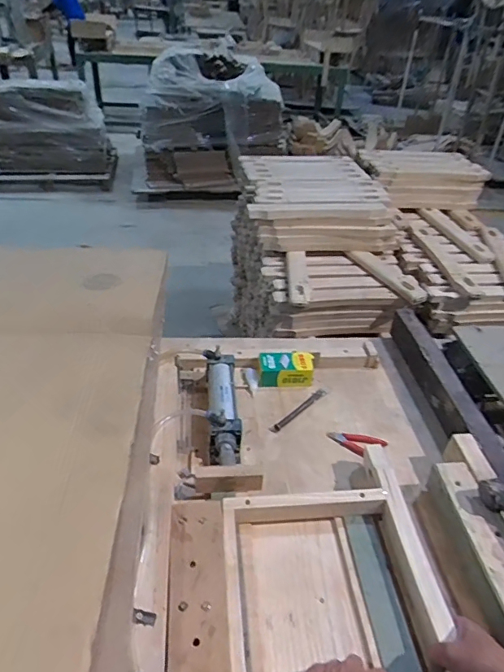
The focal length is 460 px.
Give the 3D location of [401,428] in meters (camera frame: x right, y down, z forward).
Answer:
(0.318, 0.197, 0.990)

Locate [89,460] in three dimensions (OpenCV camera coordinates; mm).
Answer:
(-247, 189, 702)

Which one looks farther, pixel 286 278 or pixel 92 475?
pixel 286 278

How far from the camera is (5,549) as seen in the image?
611 mm

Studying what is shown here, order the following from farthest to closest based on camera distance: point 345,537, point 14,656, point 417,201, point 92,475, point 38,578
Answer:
point 417,201
point 345,537
point 92,475
point 38,578
point 14,656

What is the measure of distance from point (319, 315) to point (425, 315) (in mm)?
350

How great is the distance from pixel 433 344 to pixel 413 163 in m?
1.068

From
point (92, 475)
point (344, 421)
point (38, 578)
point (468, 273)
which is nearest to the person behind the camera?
point (38, 578)

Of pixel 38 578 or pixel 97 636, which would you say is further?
pixel 38 578

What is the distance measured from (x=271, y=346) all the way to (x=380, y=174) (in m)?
1.047

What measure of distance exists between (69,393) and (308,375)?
1.683 feet

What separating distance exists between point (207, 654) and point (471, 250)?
1.559 metres

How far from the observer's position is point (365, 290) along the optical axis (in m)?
1.473

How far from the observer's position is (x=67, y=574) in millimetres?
572

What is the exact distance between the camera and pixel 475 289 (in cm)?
143.2

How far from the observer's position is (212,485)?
794 millimetres

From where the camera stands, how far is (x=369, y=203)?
163.7 cm

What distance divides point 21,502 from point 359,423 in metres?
0.655

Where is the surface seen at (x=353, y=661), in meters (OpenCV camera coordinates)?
(0.127, 0.406, 0.580)

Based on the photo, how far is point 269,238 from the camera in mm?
1622

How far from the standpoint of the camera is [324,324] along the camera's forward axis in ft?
4.952

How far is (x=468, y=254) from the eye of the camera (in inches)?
65.20
